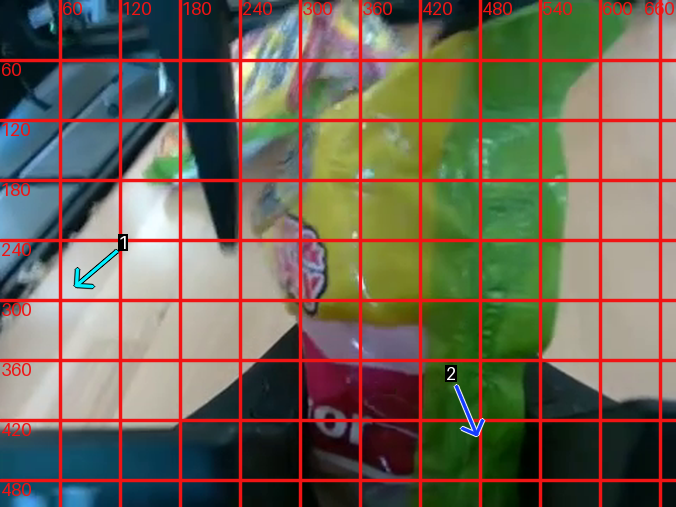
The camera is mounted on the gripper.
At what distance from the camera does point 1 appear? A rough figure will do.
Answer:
251 millimetres.
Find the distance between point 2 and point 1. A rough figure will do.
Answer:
248 millimetres.
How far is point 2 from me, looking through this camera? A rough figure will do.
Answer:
65 millimetres.
